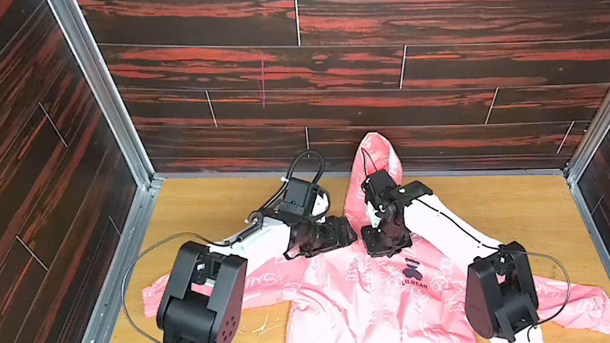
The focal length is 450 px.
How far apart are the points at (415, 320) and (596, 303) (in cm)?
37.6
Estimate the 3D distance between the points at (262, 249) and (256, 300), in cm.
31.3
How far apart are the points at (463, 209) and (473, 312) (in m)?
0.52
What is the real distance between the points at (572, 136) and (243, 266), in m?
0.97
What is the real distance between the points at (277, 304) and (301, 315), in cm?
6.4
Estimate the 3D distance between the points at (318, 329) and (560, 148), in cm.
81.2
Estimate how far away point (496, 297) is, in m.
0.64
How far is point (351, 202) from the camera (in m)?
1.13
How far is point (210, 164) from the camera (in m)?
1.25
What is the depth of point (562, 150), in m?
1.20
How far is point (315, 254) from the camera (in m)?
0.94
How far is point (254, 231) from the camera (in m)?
0.69
